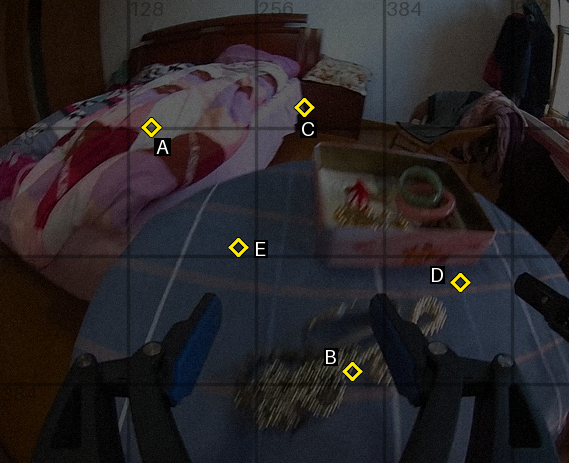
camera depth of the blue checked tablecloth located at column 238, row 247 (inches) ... 9.4
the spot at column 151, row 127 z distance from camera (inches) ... 25.9
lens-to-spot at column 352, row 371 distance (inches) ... 6.2
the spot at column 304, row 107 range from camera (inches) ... 75.4
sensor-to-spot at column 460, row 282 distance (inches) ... 8.4
